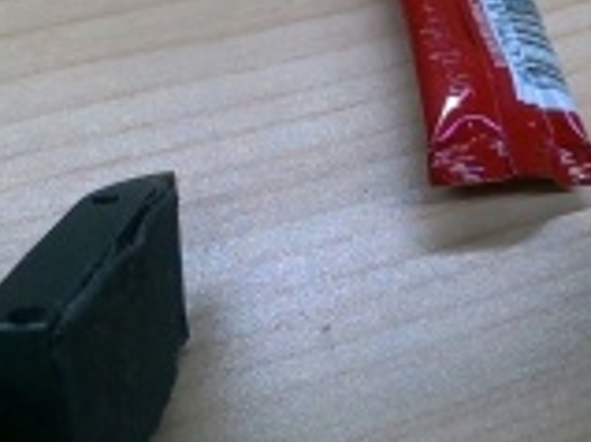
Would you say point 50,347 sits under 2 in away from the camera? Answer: no
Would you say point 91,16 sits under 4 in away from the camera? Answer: no
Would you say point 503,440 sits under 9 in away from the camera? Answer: yes
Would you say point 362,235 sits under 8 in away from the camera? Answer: yes
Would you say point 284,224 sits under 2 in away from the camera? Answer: no
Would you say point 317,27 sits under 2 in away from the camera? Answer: no
